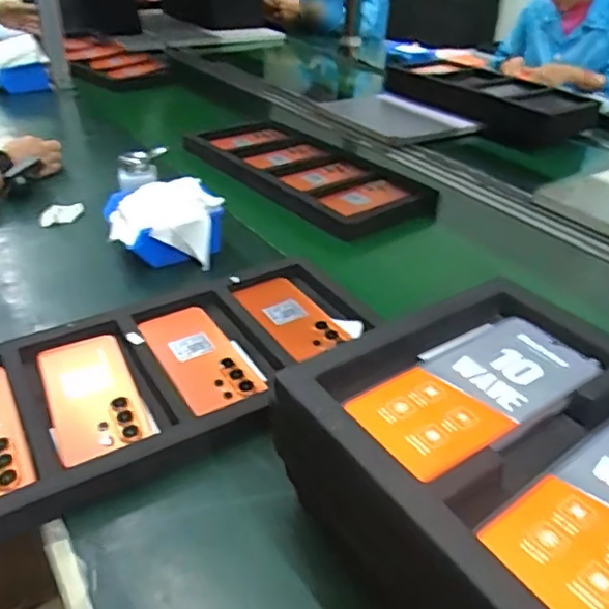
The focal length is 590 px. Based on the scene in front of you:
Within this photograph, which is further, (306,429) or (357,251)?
(357,251)

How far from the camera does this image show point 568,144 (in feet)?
4.39

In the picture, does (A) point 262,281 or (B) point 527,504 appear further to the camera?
(A) point 262,281

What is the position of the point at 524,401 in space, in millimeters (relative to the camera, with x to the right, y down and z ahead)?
(141, 62, 376)

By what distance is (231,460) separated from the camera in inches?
19.94

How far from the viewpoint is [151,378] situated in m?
0.59

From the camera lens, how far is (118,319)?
0.64 meters

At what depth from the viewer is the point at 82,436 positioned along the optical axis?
0.52 m

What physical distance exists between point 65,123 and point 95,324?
793mm

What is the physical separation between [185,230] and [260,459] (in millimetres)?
356

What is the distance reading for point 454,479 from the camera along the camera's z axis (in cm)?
31.8

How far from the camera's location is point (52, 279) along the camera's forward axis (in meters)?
0.75

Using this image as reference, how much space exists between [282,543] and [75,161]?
3.280 feet

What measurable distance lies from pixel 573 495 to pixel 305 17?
2365 millimetres

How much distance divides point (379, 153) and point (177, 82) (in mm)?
702

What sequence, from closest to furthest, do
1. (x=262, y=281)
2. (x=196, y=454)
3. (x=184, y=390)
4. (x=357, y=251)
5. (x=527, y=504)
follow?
(x=527, y=504) → (x=196, y=454) → (x=184, y=390) → (x=262, y=281) → (x=357, y=251)

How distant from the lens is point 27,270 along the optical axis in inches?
30.16

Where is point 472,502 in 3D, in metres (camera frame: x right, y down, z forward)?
(0.088, 0.104, 0.308)

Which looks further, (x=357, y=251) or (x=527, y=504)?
(x=357, y=251)

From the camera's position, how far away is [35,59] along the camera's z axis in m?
1.33

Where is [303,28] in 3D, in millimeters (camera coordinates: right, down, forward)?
(-2, -1101, 2340)

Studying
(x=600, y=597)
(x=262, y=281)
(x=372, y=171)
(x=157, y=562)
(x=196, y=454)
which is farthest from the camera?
(x=372, y=171)

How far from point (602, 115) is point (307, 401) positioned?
1304 mm
